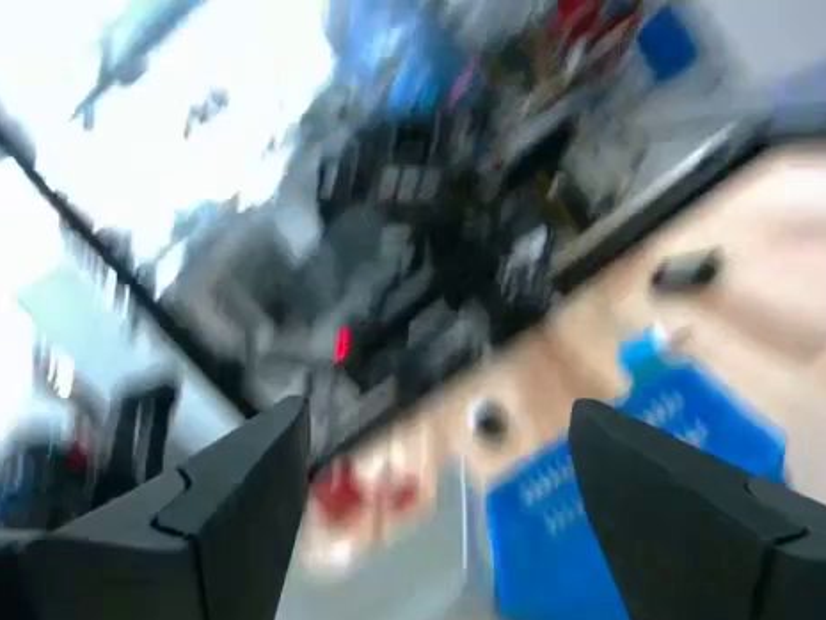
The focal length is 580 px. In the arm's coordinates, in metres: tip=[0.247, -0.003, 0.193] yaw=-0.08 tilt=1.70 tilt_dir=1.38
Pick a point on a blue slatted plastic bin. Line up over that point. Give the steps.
Blue slatted plastic bin: pixel (555, 588)
Going straight down, the gripper lands: below the image
Error right in the image ~ -0.038 m
Error up in the image ~ 0.157 m
Image right, in the arm's axes = (cos(yaw), sin(yaw)) = (cos(-0.08), sin(-0.08)) = (0.997, -0.080)
Image up, in the arm's axes = (-sin(yaw), cos(yaw)) = (0.080, 0.997)
Move = error right * image right + error up * image up = -0.038 * (0.997, -0.080) + 0.157 * (0.080, 0.997) = (-0.025, 0.160) m
Target = tip + move = (0.247, -0.003) + (-0.025, 0.160) = (0.222, 0.157) m
Distance to move = sqrt((-0.025)**2 + 0.160**2) = 0.162 m
Lined up before the move (within 0.02 m)? 0.162 >= 0.02, so no
